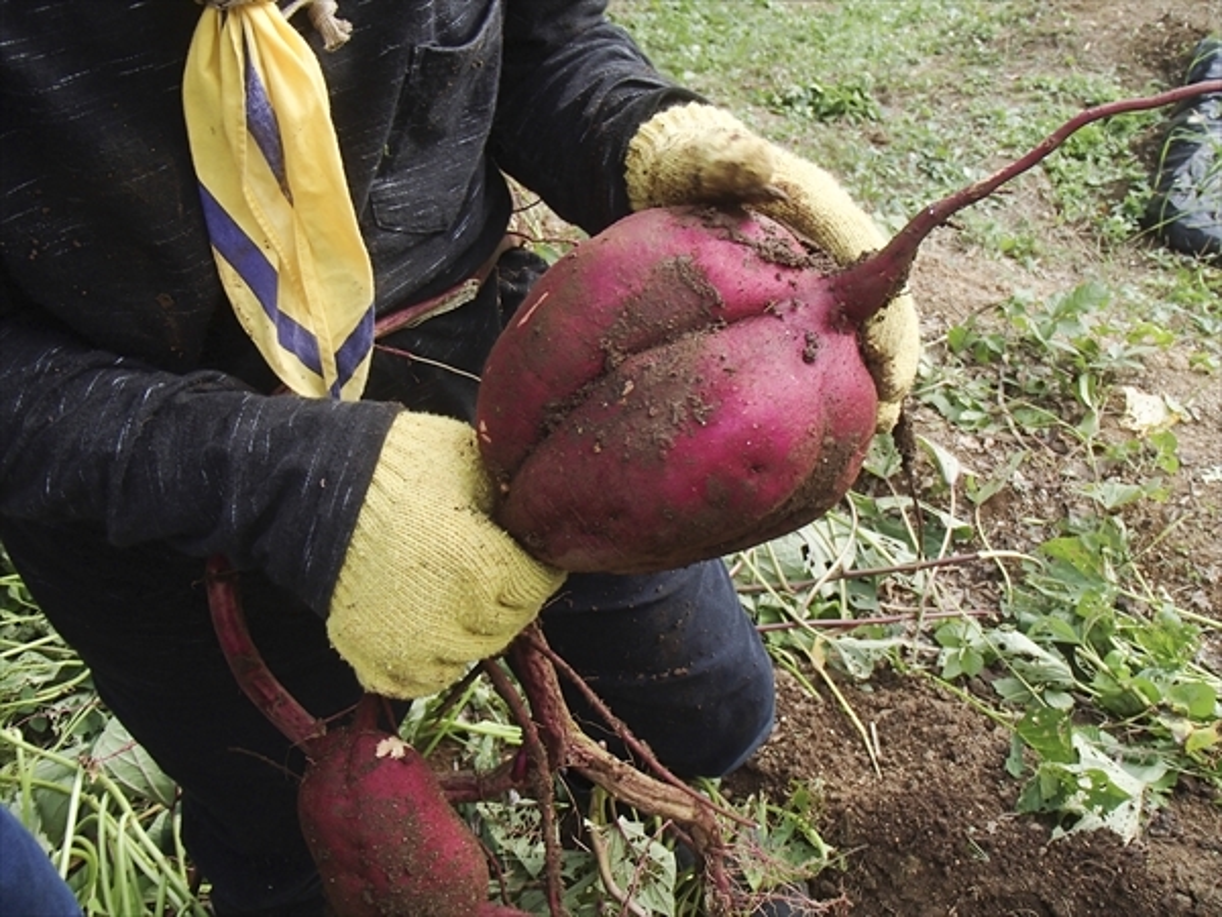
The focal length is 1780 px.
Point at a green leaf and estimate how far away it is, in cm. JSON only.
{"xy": [131, 765], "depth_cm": 119.9}
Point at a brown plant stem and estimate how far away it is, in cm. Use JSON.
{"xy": [870, 620], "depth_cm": 123.7}
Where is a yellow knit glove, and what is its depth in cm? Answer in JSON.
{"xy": [781, 196], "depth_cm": 84.7}
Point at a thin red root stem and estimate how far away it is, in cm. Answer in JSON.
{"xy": [253, 661], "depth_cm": 87.2}
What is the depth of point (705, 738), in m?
1.096
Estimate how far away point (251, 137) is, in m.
0.805
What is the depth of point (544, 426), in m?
0.799
